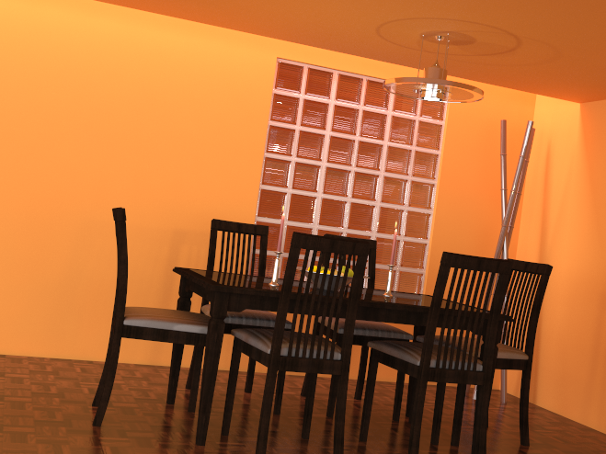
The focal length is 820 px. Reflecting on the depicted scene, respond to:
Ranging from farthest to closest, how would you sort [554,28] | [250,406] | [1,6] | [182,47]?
[182,47]
[1,6]
[250,406]
[554,28]

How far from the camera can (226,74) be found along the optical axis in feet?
14.2

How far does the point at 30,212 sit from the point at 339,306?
192 centimetres

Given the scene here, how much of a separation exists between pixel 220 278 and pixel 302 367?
22.2 inches

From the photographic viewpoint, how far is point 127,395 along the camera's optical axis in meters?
3.52

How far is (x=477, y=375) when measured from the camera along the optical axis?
305 centimetres

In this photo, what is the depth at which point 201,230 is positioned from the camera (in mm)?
4315

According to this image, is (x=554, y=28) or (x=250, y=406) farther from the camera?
(x=250, y=406)

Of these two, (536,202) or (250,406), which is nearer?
(250,406)

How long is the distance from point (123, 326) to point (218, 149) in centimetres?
154

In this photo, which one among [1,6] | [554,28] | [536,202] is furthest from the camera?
[536,202]

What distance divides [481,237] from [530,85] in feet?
3.38

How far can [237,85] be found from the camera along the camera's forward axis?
434cm

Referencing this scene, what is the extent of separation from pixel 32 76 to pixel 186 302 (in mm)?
1454

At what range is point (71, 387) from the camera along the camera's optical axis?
3.53 metres

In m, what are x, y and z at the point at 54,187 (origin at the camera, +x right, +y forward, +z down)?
(-1.24, 4.05, -0.20)

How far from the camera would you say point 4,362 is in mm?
3835

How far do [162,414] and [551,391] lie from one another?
2.30 metres

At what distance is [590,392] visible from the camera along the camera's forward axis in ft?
13.9

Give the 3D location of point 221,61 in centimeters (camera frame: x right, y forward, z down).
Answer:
(-44, 431, -88)

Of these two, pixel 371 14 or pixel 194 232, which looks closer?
pixel 371 14

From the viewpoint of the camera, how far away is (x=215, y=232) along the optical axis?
3828 millimetres

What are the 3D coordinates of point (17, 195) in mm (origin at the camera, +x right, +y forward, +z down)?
(-1408, 3990, -156)
